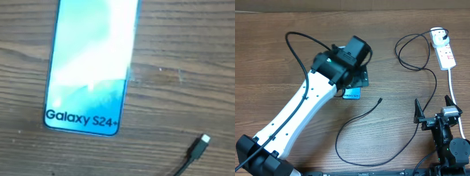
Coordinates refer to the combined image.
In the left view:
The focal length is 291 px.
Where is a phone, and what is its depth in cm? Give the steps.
Location: (93, 50)
Edges: (53, 43), (131, 54)
Apparent size = √((131 − 53)² + (54 − 43)²) = 79 px
Real size ≈ 7.5 cm
Distance from the camera = focal length × real size ÷ apparent size = 291 × 7.5 ÷ 79 = 27.6 cm
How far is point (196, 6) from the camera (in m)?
0.284
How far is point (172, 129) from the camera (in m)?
0.298
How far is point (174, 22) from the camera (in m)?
0.284
